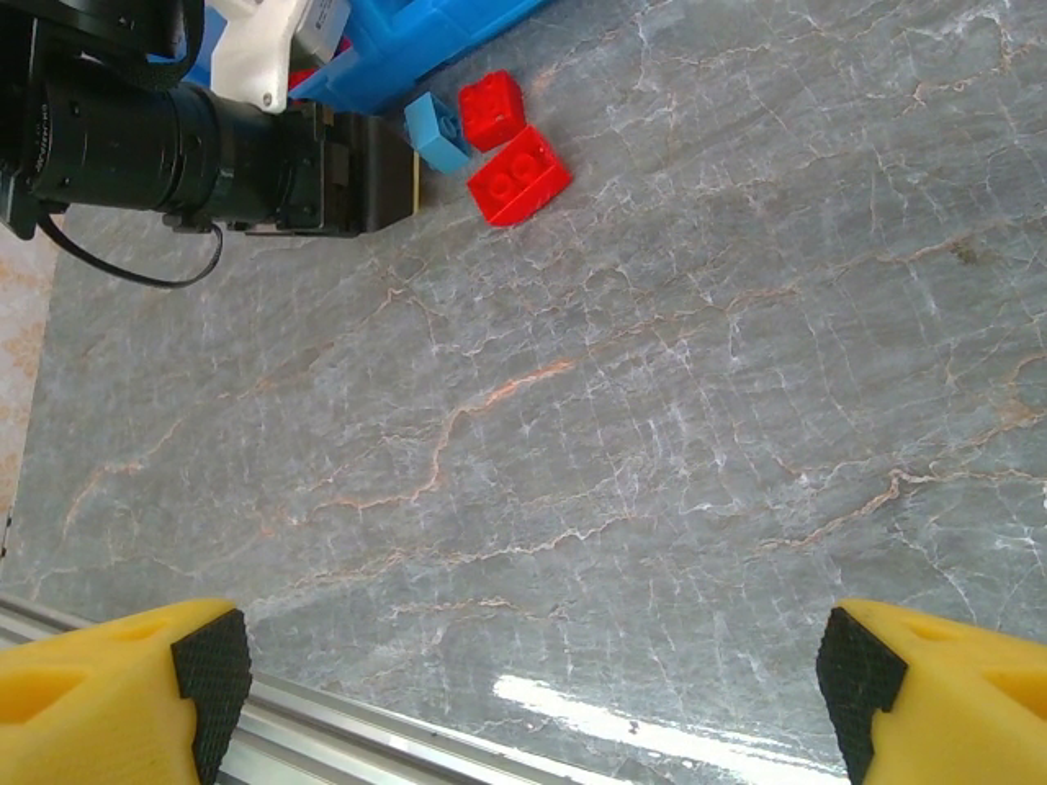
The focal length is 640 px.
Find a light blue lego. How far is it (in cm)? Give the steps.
Pixel: (434, 126)
Edge pixels: (410, 107), (465, 162)
Apparent size = sqrt((465 - 410)**2 + (162 - 107)**2) = 78 px
Real size ~ 4.4 cm
Distance from the camera = focal length * real size / apparent size = 640 * 4.4 / 78 = 36.1 cm
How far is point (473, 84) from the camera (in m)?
0.365
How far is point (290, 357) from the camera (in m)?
0.434
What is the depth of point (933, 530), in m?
0.242
